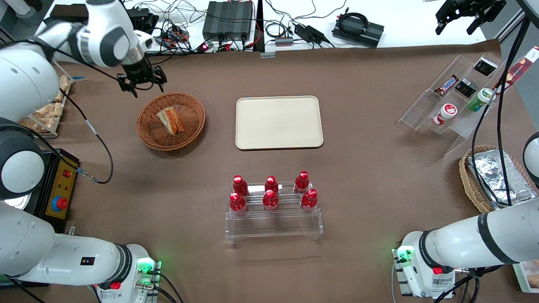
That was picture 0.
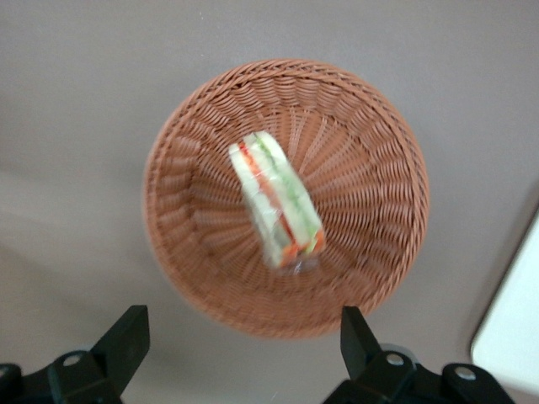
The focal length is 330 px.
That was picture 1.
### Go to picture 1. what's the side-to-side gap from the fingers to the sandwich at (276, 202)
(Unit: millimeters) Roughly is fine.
right: 17

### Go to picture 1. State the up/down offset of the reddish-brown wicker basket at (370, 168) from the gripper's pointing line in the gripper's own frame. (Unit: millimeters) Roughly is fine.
up: 60

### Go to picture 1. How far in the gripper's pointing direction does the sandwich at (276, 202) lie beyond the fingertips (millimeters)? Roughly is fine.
126

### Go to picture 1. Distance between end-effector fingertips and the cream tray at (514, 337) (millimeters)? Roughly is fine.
403

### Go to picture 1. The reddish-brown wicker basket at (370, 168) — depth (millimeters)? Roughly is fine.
363

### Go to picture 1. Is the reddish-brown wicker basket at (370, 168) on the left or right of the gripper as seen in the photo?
right

